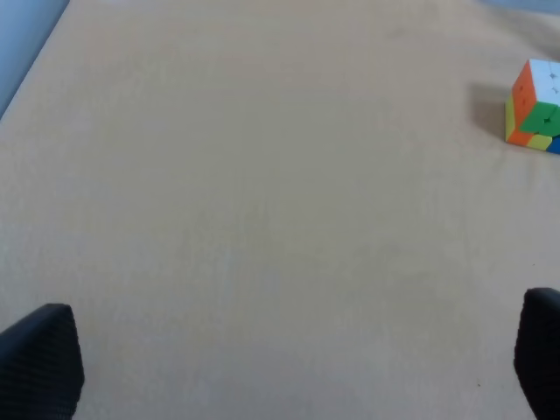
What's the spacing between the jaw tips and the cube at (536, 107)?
40.3 cm
